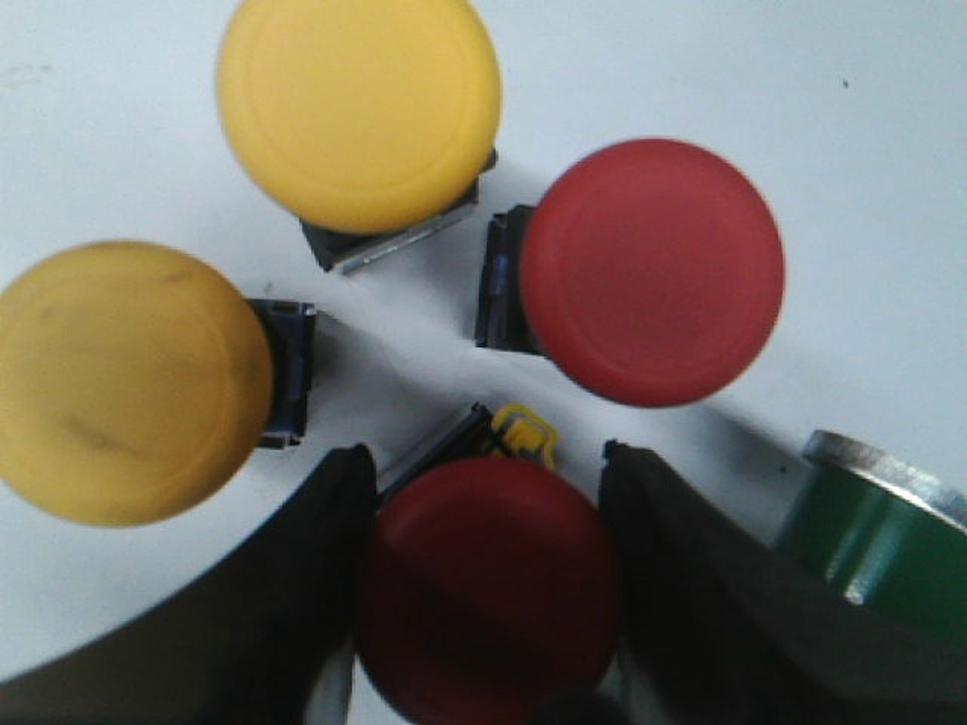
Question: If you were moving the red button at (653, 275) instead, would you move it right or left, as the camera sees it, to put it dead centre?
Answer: left

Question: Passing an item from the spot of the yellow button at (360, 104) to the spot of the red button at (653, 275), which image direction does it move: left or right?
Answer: right

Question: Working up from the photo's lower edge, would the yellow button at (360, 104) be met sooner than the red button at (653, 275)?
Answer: no

